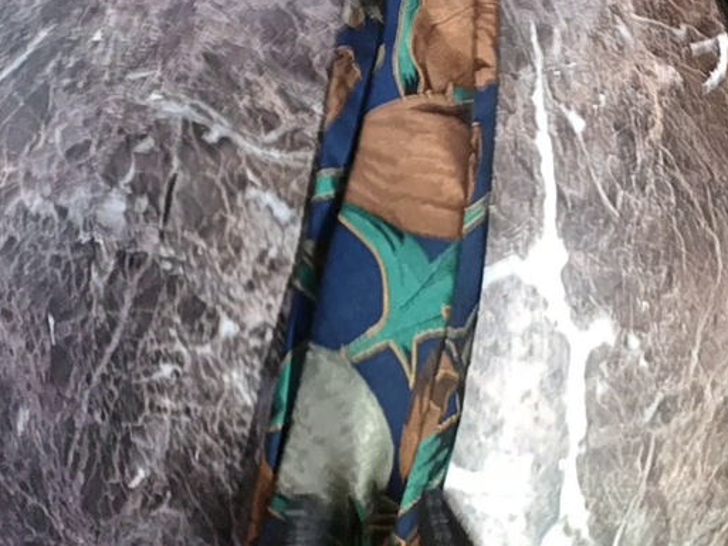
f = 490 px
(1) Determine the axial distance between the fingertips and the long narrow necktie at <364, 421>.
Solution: 16 millimeters
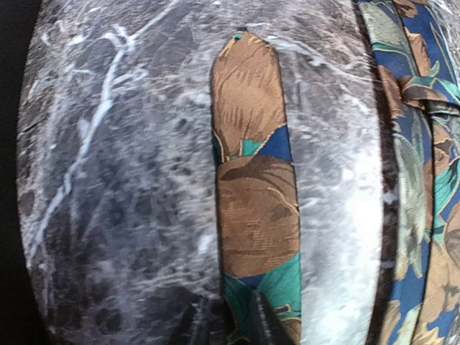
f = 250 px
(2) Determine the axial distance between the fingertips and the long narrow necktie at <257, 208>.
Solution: 24 millimeters
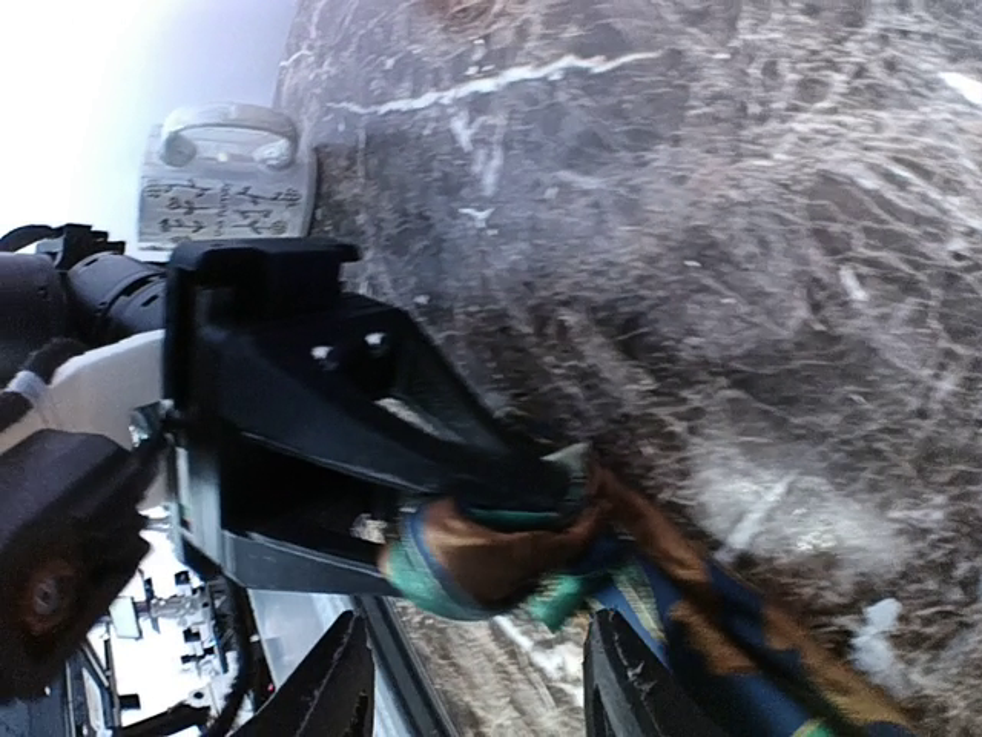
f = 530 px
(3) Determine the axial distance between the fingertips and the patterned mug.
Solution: 252 millimeters
